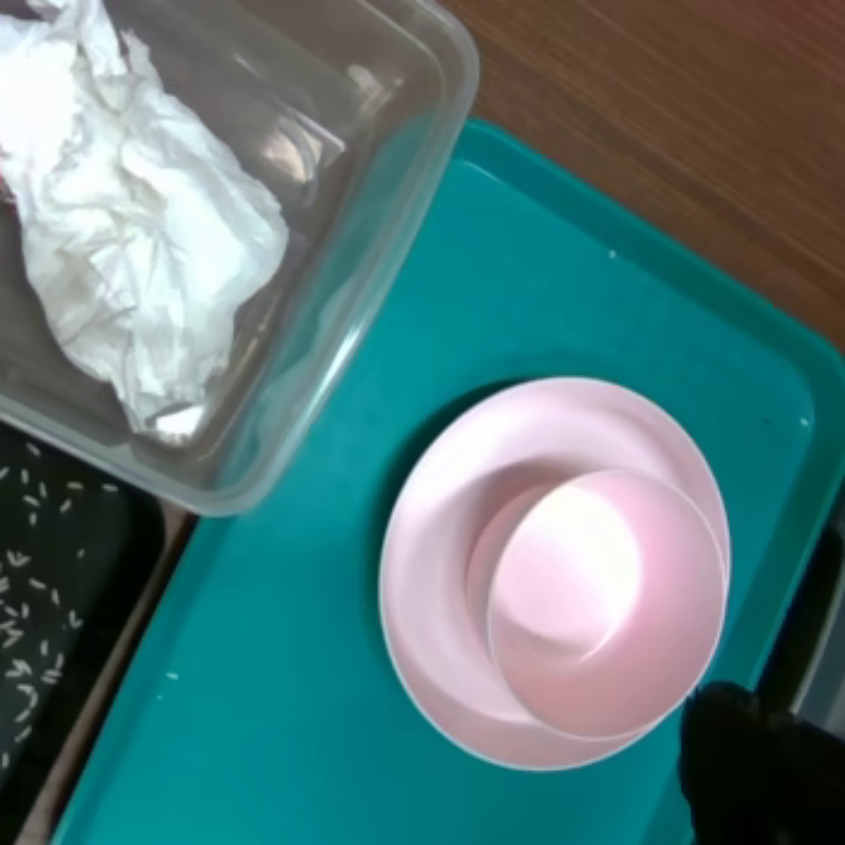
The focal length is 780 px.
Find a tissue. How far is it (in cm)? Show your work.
Location: (152, 225)
Edges: (28, 276), (203, 126)
Size in pixels = √((203 - 28)² + (276 - 126)²) = 230 px
Real size ≈ 8.7 cm
Distance from the camera = focal length · real size / size in pixels = 780 · 8.7 / 230 = 29.5 cm
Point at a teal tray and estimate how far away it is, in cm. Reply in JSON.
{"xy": [270, 759], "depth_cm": 35.9}
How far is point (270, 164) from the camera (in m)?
0.345
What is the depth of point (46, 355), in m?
0.324
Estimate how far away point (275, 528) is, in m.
0.355
